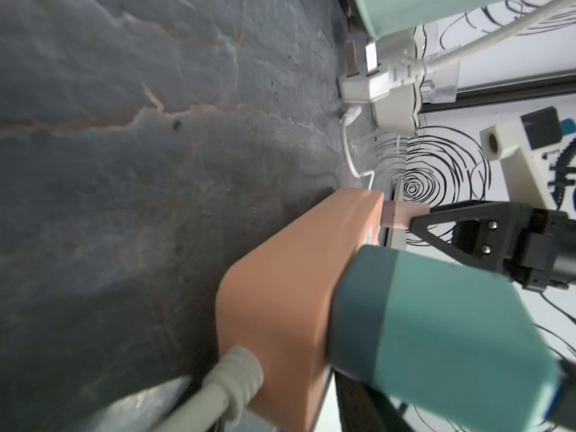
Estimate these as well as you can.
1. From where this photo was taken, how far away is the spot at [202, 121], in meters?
0.080 m
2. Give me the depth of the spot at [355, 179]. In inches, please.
9.6 in
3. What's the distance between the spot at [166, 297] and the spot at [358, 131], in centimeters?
22.9 cm
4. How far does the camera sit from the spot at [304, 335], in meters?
0.061 m
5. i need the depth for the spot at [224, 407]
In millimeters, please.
63 mm
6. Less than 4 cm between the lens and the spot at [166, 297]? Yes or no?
no
